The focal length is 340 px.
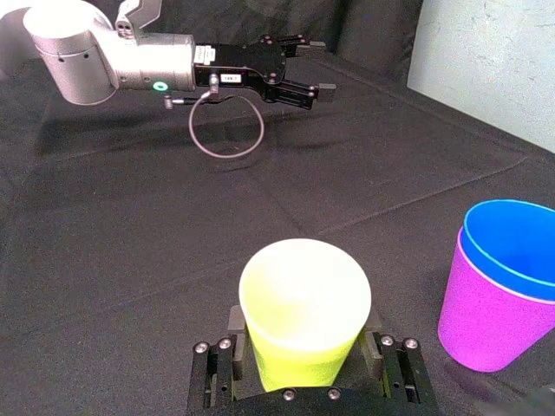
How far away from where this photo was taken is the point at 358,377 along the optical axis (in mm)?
208

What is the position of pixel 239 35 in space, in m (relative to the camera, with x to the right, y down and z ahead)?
(-0.091, -0.394, 0.753)

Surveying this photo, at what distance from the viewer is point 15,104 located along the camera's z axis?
0.574 metres

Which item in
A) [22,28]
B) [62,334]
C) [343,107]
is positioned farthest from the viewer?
[343,107]

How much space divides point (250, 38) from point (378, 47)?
0.315 metres

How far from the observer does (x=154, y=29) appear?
689 mm

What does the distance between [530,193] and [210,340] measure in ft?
1.139

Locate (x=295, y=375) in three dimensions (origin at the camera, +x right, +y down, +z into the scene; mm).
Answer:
(7, 76, 159)

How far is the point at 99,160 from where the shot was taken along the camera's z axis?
42.2cm

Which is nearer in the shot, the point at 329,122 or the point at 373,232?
the point at 373,232

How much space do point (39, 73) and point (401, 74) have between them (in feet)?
2.678

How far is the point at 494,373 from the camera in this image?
0.682ft

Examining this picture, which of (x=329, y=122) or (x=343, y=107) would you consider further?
(x=343, y=107)

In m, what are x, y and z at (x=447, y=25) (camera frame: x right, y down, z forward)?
(0.399, -0.450, 0.809)

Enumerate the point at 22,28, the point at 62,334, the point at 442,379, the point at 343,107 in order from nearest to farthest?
the point at 442,379, the point at 62,334, the point at 22,28, the point at 343,107

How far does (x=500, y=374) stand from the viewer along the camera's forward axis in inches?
8.15

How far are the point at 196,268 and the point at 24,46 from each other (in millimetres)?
287

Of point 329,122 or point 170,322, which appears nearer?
point 170,322

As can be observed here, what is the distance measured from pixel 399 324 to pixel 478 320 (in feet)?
0.208

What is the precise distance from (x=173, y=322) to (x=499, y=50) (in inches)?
32.55

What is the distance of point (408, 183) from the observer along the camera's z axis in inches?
14.66

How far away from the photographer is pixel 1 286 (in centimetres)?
26.8

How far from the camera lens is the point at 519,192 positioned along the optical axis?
35.4 cm
